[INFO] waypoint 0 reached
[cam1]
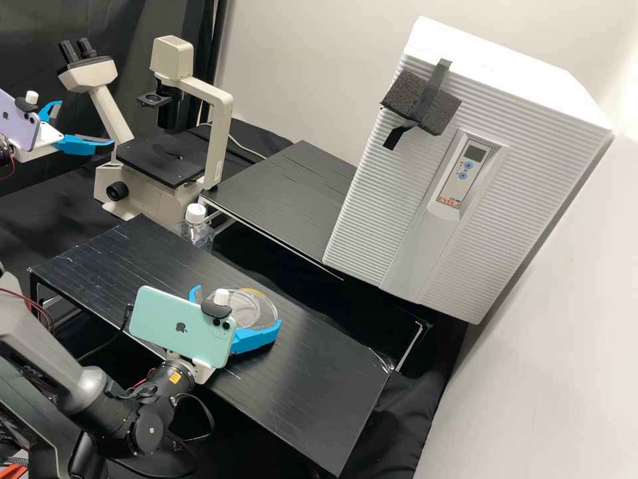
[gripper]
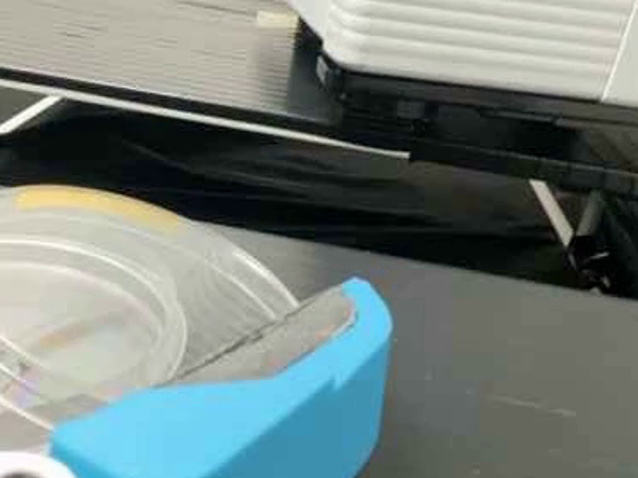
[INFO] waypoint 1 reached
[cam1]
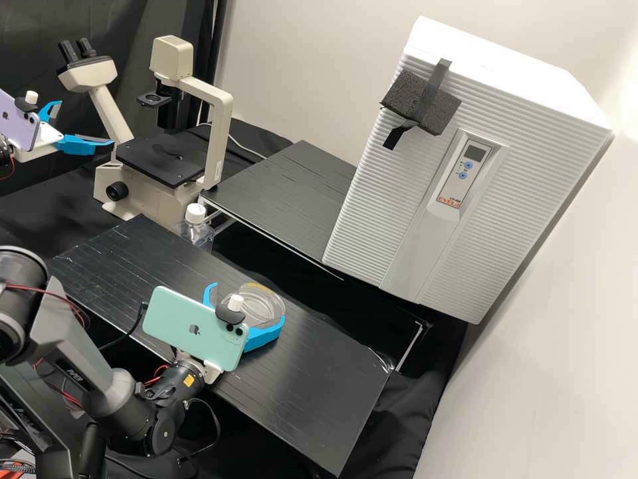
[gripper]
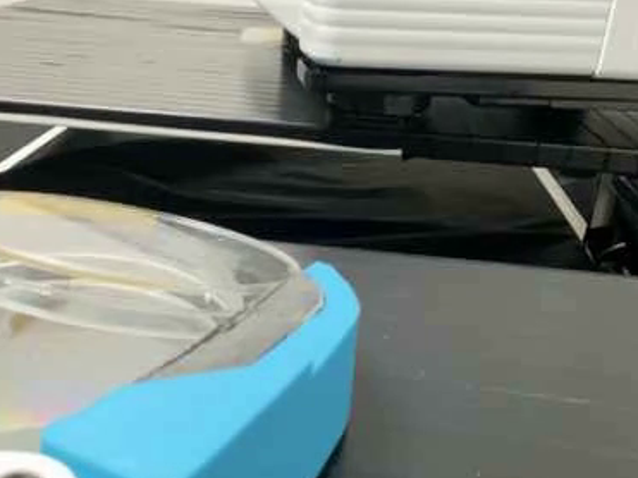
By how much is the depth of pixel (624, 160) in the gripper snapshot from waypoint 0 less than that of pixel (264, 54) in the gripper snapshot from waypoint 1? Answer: 0.225 m.
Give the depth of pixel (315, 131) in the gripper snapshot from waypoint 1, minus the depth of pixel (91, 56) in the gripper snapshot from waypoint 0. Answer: -0.089 m.
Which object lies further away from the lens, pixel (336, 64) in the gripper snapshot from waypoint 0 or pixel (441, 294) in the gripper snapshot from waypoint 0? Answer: Pixel (336, 64) in the gripper snapshot from waypoint 0.
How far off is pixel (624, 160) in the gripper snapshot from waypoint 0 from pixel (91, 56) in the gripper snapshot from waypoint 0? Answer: 0.342 m.
